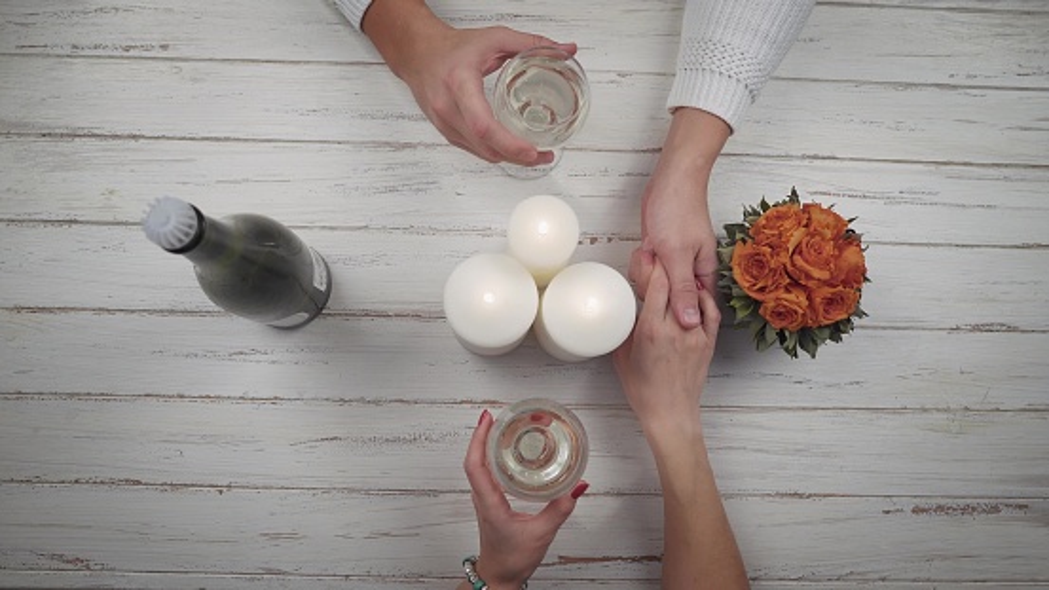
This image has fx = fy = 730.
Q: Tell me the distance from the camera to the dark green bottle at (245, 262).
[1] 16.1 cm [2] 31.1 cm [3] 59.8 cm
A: 3
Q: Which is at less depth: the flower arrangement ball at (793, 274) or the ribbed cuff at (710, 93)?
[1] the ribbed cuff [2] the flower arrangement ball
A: 2
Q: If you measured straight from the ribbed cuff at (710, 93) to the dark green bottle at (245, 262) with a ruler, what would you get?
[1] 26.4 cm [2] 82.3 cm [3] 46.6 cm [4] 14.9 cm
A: 3
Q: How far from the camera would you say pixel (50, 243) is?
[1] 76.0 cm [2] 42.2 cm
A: 1
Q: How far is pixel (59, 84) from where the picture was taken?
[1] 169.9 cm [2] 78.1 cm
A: 2
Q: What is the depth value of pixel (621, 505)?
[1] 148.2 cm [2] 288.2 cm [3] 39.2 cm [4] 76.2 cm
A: 4
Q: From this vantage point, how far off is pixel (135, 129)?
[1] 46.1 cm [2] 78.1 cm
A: 2
